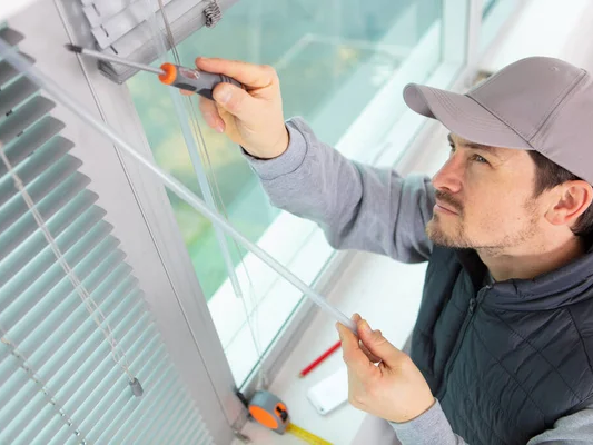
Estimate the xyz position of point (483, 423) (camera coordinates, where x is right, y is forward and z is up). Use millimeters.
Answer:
(310, 918, -333)

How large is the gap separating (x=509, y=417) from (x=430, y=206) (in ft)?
1.22

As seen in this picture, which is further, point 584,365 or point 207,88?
point 584,365

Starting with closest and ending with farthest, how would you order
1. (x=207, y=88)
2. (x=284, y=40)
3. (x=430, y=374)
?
(x=207, y=88)
(x=430, y=374)
(x=284, y=40)

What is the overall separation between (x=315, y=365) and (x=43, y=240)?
0.73 m

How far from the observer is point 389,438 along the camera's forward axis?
47.7 inches

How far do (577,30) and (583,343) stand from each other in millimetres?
1386

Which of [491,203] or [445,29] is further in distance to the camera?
[445,29]

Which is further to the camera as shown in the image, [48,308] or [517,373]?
[517,373]

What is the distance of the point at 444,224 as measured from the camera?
868mm

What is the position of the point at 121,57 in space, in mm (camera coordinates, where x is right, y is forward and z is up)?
(-160, 514, 151)

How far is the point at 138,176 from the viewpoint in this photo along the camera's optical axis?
602mm

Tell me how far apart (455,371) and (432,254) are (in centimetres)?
22

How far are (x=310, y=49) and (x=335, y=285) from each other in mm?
668

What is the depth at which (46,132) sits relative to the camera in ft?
1.59

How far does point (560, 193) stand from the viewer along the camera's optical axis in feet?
2.67

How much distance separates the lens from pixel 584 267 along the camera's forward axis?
81cm

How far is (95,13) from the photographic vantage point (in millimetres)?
485

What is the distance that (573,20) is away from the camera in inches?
70.9

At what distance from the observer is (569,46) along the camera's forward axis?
1737 millimetres

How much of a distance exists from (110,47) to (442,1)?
1298 mm

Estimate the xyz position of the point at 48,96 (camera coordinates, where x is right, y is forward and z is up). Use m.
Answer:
(-0.21, 0.48, 0.11)

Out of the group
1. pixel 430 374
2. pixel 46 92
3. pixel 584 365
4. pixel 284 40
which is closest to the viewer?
pixel 46 92
